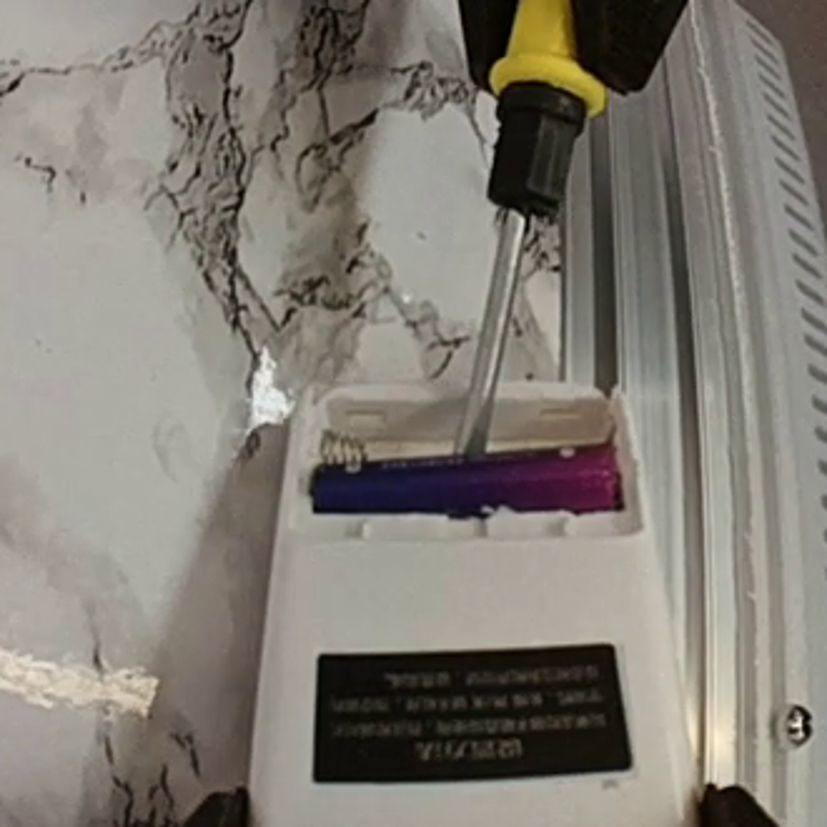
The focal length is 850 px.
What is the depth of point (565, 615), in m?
0.10
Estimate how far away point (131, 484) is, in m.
0.12
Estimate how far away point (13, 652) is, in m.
0.10
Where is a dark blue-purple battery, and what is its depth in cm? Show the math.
Pixel: (530, 479)
Edges: (311, 499), (616, 477)
Size in pixels = sqrt((616 - 311)^2 + (499 - 477)^2) = 306 px
True size: about 4.4 cm
Depth = focal length * true size / size in pixels = 850 * 4.4 / 306 = 12.2 cm
